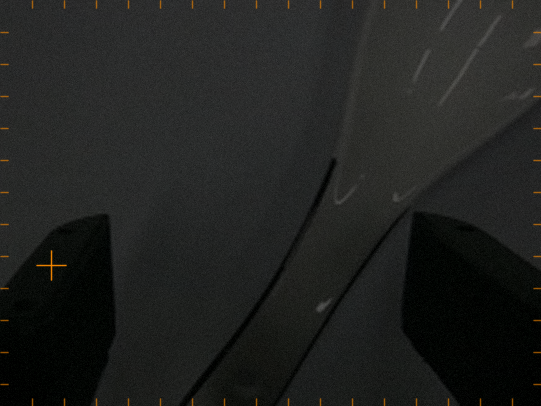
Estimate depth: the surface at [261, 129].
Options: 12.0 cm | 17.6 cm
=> 12.0 cm
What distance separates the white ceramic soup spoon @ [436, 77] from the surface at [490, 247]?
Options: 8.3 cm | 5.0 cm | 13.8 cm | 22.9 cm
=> 5.0 cm
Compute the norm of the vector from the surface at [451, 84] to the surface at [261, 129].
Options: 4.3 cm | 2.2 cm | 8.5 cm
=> 4.3 cm
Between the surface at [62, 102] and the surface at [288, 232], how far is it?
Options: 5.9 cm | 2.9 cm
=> 5.9 cm
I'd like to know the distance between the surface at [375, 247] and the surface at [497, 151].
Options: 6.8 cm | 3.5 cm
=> 3.5 cm
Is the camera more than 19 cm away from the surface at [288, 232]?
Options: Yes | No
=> No
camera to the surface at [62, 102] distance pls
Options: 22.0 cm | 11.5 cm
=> 11.5 cm
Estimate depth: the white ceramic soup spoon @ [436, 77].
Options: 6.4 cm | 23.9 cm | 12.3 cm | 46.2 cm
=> 12.3 cm
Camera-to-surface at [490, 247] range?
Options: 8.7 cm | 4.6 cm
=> 8.7 cm
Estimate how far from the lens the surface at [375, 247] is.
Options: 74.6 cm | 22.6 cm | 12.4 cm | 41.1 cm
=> 12.4 cm
